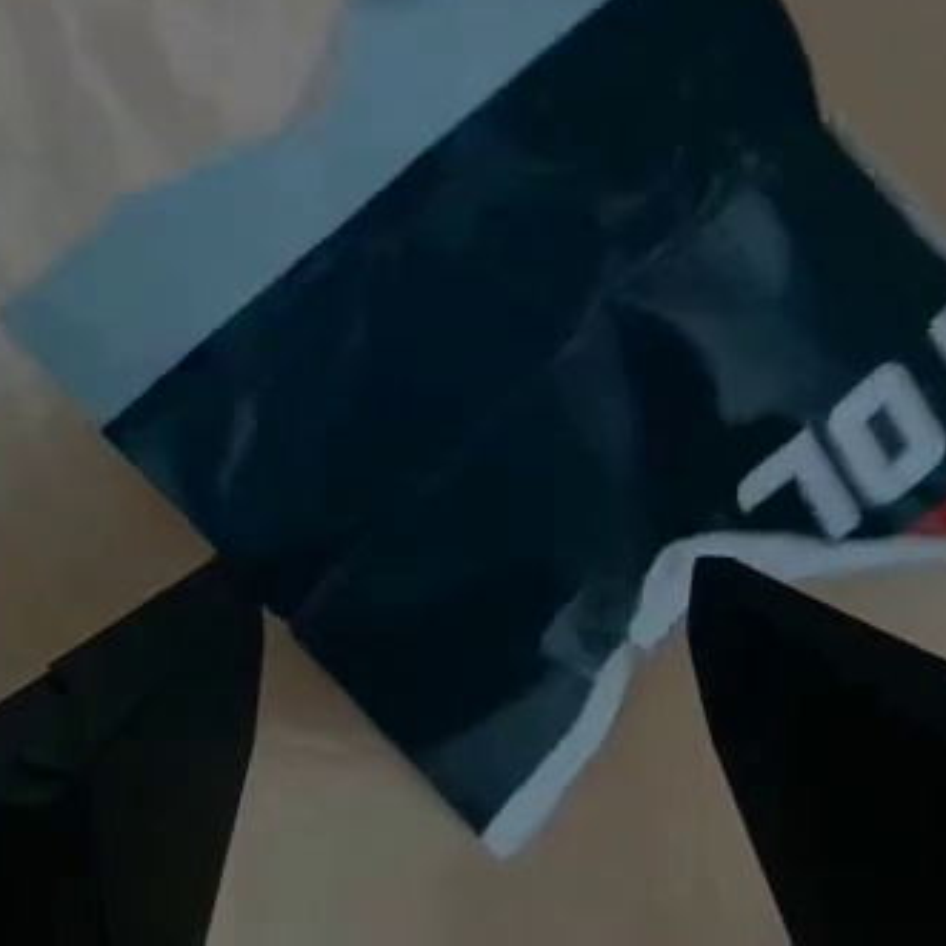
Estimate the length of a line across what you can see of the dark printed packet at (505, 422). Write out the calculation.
True span ≈ 10.4 cm
Opposite edges: (285, 618), (831, 135)
Span in the image = √((831 − 285)² + (618 − 135)²) = 729 px
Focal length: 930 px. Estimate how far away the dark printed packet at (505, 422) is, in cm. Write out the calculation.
Depth = focal length × true span / span in the image = 930 × 10.4 / 729 = 13.3 cm
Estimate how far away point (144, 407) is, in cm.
12.1
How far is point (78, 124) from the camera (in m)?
0.12
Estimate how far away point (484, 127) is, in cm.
12.6
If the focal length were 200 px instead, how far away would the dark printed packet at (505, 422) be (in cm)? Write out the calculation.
Depth = focal length × true span / span in the image = 200 × 10.4 / 729 = 2.9 cm
